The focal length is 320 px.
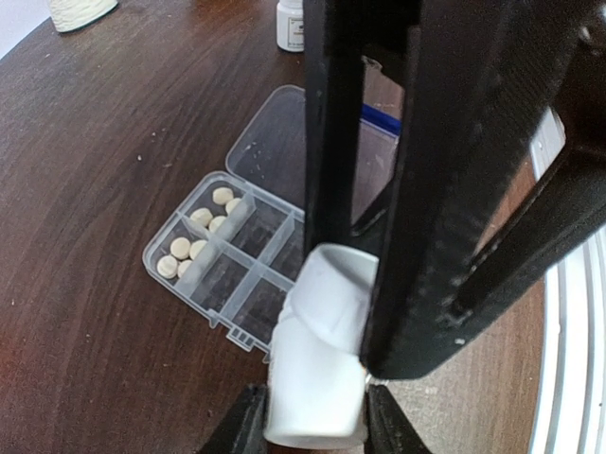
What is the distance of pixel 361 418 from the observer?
79 millimetres

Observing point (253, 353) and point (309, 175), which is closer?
point (309, 175)

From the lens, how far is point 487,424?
0.126m

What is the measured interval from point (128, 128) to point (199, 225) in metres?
0.116

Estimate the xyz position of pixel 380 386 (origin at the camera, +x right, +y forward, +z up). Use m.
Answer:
(0.021, 0.088, -0.045)

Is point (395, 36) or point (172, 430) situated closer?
point (395, 36)

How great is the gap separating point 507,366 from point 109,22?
52.5 centimetres

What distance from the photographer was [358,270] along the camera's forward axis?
65 millimetres

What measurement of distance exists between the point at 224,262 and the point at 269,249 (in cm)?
2.4

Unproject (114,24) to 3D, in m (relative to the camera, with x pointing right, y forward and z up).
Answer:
(-0.248, 0.284, 0.266)

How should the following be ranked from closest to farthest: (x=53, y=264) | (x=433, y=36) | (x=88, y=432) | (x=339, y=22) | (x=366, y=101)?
(x=433, y=36), (x=339, y=22), (x=88, y=432), (x=53, y=264), (x=366, y=101)

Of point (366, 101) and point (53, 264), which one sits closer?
point (53, 264)

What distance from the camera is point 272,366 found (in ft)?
0.309

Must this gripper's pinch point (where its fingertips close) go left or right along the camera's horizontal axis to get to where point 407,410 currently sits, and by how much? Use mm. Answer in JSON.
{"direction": "right", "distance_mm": 44}

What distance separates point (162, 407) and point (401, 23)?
173 millimetres

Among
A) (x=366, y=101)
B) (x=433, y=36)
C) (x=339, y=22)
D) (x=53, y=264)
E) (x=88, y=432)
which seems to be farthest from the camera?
(x=366, y=101)

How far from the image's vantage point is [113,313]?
14.3cm

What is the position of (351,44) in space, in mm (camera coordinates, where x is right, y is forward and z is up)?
(9, 62, 43)

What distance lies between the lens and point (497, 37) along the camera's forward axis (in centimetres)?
2.3

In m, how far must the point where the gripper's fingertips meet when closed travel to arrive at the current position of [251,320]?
0.062

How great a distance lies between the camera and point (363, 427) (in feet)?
0.256

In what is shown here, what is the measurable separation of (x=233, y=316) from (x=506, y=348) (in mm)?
144

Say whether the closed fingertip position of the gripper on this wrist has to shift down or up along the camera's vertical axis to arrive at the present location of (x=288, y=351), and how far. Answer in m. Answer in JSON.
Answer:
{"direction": "up", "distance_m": 0.019}

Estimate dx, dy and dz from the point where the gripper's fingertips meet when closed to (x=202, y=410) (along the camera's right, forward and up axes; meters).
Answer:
(-0.052, 0.033, -0.027)

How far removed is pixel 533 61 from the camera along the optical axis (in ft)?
0.074

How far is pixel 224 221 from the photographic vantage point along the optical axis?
0.161 metres

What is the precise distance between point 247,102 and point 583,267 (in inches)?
10.55
